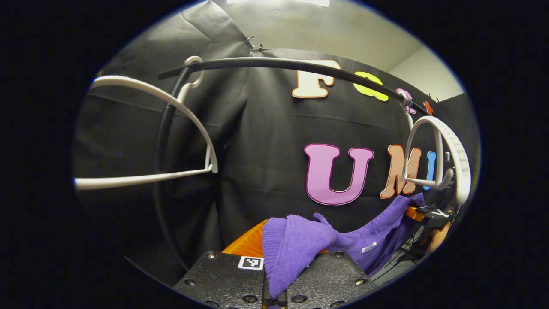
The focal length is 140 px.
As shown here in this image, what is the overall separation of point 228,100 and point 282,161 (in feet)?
1.130

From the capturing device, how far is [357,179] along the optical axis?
0.514 metres

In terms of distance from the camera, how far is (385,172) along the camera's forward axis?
1.593 feet

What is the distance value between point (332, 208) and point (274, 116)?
1.698 feet

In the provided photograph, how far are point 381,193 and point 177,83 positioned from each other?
2.589 ft

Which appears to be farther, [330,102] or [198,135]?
[330,102]

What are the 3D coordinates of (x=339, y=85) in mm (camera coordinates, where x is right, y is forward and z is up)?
(326, 540, 408)

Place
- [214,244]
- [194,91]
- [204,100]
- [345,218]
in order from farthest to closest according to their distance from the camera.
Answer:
[345,218] → [214,244] → [204,100] → [194,91]

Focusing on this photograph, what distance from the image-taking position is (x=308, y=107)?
556 mm

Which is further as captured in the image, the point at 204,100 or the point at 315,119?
the point at 315,119

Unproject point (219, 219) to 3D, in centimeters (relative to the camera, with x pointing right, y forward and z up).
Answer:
(-23.9, 50.8, -30.9)

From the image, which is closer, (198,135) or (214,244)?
(198,135)

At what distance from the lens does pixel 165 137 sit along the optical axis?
11.6 cm

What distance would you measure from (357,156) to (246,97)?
1.875 feet

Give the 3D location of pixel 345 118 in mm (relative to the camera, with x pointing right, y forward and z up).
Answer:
(320, 529, 197)

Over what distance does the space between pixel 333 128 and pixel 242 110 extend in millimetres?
397

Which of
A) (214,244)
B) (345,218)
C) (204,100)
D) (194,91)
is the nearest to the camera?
(194,91)

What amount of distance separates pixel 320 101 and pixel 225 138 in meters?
0.444

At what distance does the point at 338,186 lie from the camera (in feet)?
1.754

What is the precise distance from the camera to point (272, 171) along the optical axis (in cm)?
53.5

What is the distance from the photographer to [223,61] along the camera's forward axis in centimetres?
12.7

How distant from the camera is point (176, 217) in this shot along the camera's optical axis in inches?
11.41

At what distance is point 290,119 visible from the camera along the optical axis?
56.3cm
